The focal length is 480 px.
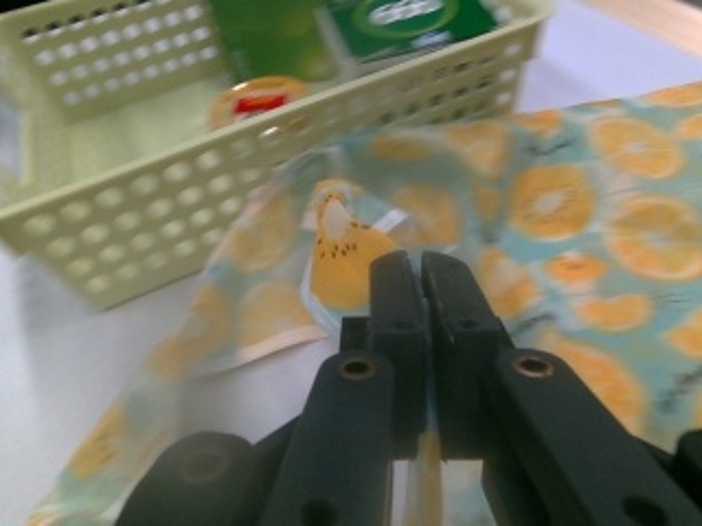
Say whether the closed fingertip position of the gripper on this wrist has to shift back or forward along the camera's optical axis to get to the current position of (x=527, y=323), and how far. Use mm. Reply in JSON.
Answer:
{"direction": "forward", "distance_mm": 104}

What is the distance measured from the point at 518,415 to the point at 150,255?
217 millimetres

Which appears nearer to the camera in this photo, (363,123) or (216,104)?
(363,123)

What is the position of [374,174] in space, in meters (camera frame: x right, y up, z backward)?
(0.012, 0.044, -0.238)

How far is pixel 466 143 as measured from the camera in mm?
248

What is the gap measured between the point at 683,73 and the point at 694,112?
69mm

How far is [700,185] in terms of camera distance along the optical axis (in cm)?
24.5

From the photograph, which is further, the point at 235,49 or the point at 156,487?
the point at 235,49

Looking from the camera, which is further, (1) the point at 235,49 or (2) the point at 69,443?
(1) the point at 235,49

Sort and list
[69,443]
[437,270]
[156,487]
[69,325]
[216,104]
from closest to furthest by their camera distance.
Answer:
1. [156,487]
2. [437,270]
3. [69,443]
4. [69,325]
5. [216,104]

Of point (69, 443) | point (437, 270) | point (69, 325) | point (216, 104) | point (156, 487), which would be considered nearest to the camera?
point (156, 487)

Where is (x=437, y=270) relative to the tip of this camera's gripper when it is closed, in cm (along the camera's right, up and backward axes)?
(0.5, 0.7, 1.2)

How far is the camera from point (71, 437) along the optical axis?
0.22 m

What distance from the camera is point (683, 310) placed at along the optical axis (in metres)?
0.21

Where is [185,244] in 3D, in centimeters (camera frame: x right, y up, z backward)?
(-8.3, 0.9, -24.4)

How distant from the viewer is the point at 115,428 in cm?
20.6

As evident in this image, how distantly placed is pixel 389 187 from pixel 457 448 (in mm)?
178

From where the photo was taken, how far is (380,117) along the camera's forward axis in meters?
0.23

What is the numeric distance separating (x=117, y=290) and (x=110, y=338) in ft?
0.08

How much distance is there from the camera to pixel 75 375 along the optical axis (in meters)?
0.23

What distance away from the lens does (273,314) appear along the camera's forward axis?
23.5 cm

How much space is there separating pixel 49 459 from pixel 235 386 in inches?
3.35

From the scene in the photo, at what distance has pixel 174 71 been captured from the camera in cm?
36.8

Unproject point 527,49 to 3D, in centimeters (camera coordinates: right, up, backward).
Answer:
(9.2, 11.1, -24.2)

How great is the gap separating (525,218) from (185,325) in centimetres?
18.3

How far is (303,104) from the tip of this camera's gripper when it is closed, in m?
0.13

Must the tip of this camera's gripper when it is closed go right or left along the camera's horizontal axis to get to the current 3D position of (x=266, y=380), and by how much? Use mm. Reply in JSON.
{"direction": "left", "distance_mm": 52}
